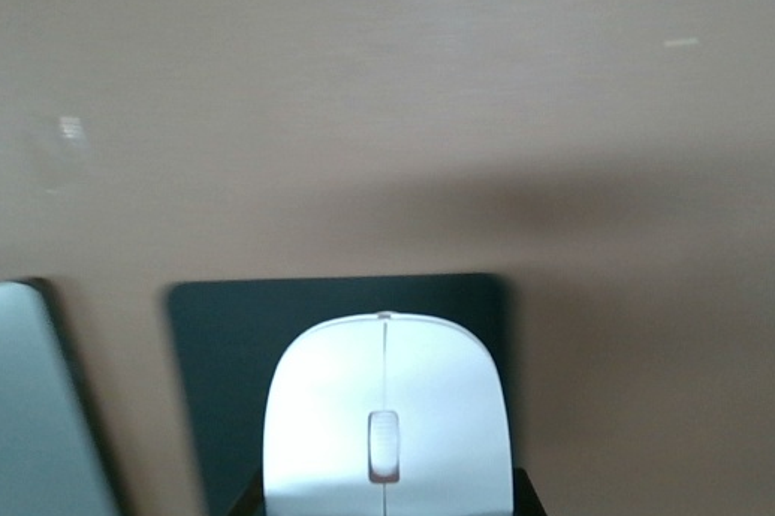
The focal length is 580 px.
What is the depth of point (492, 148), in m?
0.231
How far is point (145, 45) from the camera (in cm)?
23.8
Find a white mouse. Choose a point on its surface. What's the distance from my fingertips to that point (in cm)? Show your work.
Where the fingertips would meet: pixel (393, 493), depth ≈ 16.4 cm
White mouse: pixel (386, 447), depth ≈ 13.7 cm
Forward = object depth - fingertip depth = 13.7 - 16.4 = -2.7 cm
Right of the fingertips ≈ 0.0 cm
Down from the fingertips ≈ -2.1 cm
Distance = √(forward² + right² + down²) = √((-2.7)² + 0.0² + (-2.1)²) = 3.4 cm
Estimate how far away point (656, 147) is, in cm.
22.3
